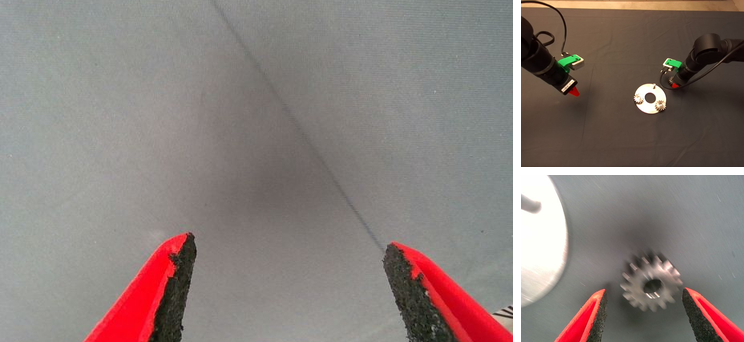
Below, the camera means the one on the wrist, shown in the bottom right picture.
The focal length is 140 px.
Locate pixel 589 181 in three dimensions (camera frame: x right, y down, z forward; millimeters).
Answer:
(-29, -52, 87)

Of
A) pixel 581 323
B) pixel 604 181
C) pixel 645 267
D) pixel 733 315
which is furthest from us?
pixel 733 315

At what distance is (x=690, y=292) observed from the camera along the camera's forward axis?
0.280 feet

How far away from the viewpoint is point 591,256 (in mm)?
106

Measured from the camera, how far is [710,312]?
0.070 m

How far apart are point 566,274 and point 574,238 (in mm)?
31

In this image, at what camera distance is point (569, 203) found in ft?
0.296

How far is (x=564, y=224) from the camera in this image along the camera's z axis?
0.089 meters

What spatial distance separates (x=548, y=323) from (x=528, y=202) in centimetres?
11.0

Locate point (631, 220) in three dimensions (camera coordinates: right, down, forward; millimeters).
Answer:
(-1, -30, 98)

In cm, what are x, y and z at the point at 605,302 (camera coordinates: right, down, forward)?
(-1.8, 2.7, 8.8)

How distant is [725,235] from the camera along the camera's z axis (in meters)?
0.109

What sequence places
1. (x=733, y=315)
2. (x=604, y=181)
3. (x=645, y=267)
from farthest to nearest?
(x=733, y=315) > (x=645, y=267) > (x=604, y=181)

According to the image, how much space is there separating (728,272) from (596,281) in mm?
121

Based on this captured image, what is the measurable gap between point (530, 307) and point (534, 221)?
8.1 centimetres

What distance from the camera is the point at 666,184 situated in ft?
0.301

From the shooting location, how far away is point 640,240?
104 millimetres

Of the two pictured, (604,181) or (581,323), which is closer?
(581,323)

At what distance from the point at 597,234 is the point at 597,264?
0.024 m

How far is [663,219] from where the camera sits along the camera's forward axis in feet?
0.328

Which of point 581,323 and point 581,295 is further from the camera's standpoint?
point 581,295

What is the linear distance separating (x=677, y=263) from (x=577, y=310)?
0.100m

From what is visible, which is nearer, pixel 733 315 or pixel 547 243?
pixel 547 243
